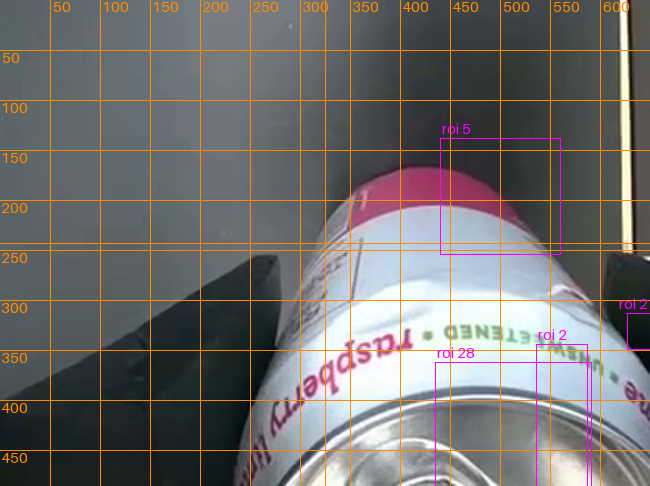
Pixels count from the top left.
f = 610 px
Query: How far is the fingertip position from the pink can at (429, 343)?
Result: 4.0 centimeters
